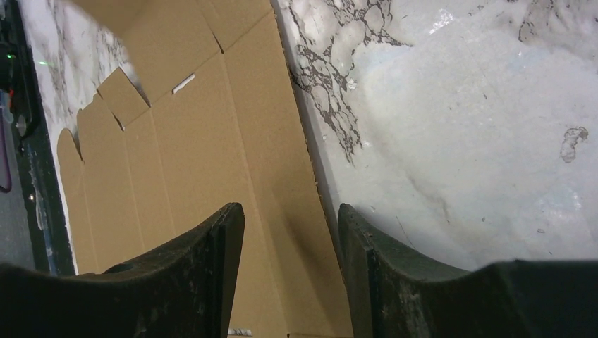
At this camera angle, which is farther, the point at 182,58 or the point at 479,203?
the point at 182,58

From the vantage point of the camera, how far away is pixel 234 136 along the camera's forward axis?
19.4 centimetres

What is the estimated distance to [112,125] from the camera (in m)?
0.28

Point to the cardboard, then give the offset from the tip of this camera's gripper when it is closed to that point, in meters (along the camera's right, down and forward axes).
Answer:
[190, 162], offset (-0.075, -0.025, 0.072)

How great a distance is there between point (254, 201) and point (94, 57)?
0.25 m

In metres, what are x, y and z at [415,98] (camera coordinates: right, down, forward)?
(0.049, -0.031, 0.132)

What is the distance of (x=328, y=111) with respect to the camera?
156 mm

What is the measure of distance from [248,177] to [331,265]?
7.3 cm

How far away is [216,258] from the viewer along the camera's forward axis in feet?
0.33

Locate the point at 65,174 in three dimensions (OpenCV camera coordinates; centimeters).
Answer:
(-27.2, 0.4, 35.0)

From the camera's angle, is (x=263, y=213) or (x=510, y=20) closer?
(x=510, y=20)

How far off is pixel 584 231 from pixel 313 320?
0.13 metres

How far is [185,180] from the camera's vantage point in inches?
8.86

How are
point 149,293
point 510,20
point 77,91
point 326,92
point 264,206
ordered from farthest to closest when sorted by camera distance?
point 77,91
point 264,206
point 326,92
point 510,20
point 149,293

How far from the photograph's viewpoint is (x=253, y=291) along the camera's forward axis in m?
0.19

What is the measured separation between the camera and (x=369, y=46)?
0.467ft

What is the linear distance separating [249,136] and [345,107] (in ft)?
0.21

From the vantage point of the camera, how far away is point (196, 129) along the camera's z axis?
21.5 centimetres
